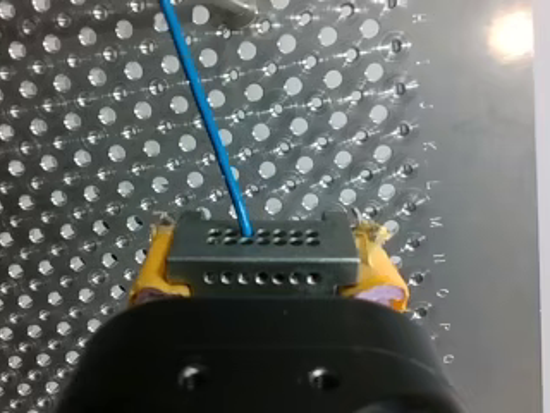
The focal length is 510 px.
The black connector @ (260, 253) is how far from the camera? Answer in centimeters.
Answer:
The black connector @ (260, 253) sits about 12.0 centimetres away.
how far between the black connector @ (260, 253) and point (432, 203)
Answer in centimeters.
Answer:
Around 17.3 centimetres, point to point.
Which of the two, point (244, 326) or point (433, 224), is further from the camera?
Answer:
My answer is point (433, 224).
How far off is point (433, 224) from point (196, 131)? Answer in centimeters.
Answer:
Around 13.4 centimetres, point to point.
Point (519, 241) is how far from the camera? Answer in centimeters.
Answer:
Maybe 27.1 centimetres.
How far is point (430, 191) to point (244, 326)? Answer in centimeters.
Answer:
20.7 centimetres or so.
How far off is point (356, 308) from whoever took this picture? Answer in centimeters.
Answer:
Depth: 8.6 centimetres.
